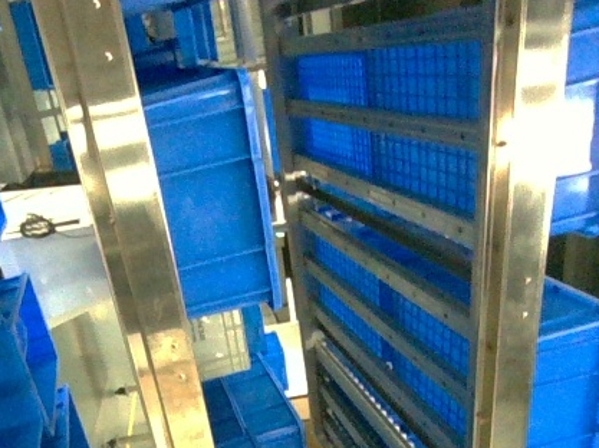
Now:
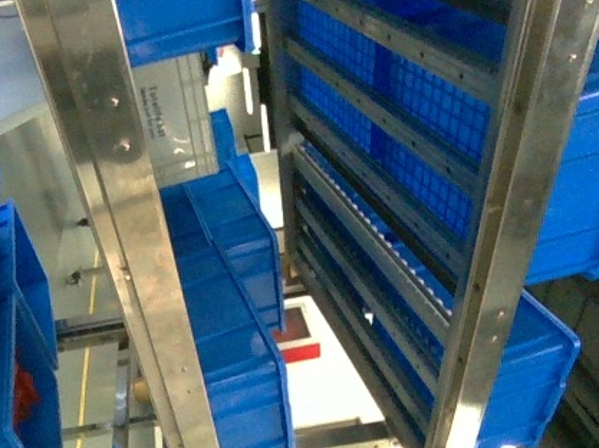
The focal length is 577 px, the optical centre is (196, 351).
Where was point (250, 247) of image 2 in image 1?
[279, 434]
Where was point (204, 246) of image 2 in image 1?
[239, 433]
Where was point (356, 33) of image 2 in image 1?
[363, 268]
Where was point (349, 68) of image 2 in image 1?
[360, 289]
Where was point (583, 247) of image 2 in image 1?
out of view
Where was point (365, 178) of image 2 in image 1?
[379, 379]
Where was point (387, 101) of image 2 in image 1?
[392, 320]
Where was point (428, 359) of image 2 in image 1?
out of view
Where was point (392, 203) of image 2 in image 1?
[403, 402]
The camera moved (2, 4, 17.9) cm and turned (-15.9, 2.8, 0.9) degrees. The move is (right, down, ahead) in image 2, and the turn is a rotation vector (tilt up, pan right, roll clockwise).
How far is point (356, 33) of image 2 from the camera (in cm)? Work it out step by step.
In image 1: (363, 268)
Lens distortion: small
Corrected for the turn = (363, 268) rotated by (15.9, -2.8, -0.9) degrees = (343, 93)
Disparity in y = 93 - 33 = 60 px
Pixels from centre = 93 - 351 = -258 px
Depth = (focal length × move down - pixels from centre × move ahead) / disparity = (577 × 4 - (-258) × 17.9) / 60 = (2308 - (-4618.2)) / 60 = 6926.2 / 60 = 115.4 cm
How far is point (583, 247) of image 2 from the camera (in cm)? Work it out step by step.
In image 1: out of view, so can't triangulate
Depth by eye ≈ 90.1 cm
